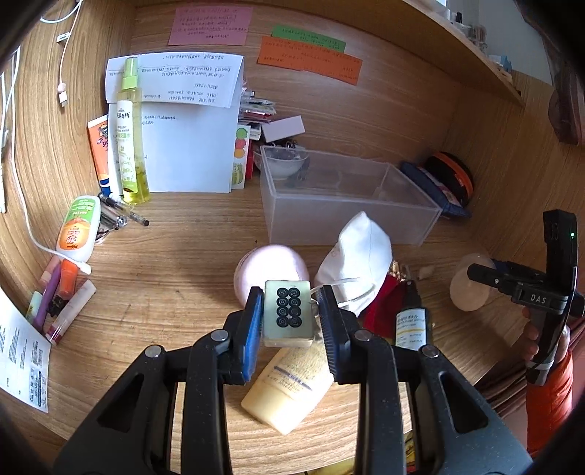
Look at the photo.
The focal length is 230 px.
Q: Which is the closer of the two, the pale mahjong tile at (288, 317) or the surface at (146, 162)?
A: pale mahjong tile at (288, 317)
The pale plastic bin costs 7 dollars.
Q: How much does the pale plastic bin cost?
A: The pale plastic bin costs 7 dollars.
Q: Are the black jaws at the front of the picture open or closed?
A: Closed on a small object
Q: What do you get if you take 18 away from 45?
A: Taking 18 away from 45 leaves 27.
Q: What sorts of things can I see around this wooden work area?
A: There are bottles, pens, handwritten papers, a pale plastic bin, a white crumpled item, a dotted tile and some black gripper parts.
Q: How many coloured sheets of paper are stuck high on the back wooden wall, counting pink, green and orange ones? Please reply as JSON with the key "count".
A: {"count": 3}
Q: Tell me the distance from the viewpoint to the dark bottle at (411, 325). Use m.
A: 0.156
